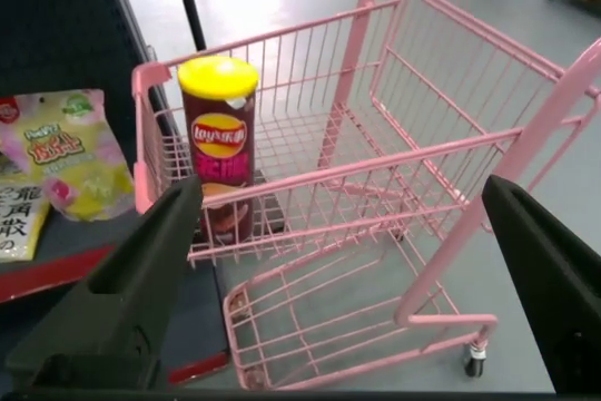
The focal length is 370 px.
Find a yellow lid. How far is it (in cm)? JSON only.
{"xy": [216, 77], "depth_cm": 30.1}
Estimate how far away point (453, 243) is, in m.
0.469
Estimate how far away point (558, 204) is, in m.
1.310
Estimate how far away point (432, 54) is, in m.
2.183
